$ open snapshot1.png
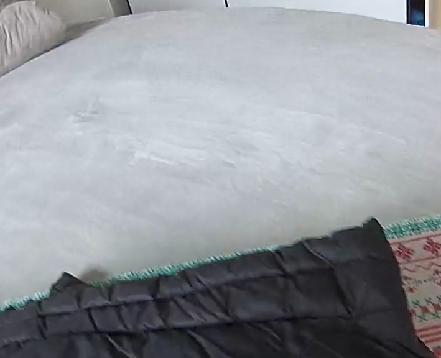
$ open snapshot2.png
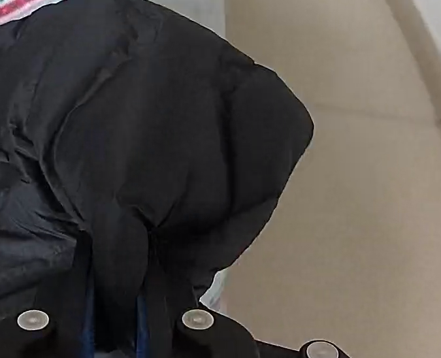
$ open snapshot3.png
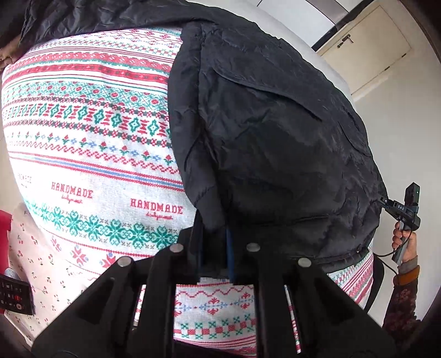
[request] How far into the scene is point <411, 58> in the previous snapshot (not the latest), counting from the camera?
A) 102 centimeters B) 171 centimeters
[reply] A
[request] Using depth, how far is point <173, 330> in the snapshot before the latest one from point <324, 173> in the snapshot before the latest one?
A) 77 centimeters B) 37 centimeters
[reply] A
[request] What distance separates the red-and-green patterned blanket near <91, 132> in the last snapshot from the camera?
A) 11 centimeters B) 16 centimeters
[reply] A
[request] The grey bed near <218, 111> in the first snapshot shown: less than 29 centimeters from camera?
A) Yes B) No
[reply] B
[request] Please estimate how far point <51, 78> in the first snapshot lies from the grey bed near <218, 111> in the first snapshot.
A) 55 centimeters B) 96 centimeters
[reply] A
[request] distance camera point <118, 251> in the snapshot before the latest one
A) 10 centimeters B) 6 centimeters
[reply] A
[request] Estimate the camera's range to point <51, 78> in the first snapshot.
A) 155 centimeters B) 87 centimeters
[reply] B
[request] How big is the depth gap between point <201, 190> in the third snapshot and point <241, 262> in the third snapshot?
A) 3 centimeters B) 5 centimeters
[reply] B
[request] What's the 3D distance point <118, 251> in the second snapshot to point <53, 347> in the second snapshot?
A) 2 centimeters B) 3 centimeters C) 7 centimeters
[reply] B
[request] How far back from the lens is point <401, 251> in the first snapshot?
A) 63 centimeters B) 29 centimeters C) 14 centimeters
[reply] B
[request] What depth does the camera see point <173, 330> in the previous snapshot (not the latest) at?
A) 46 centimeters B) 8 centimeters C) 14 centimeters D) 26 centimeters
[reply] B
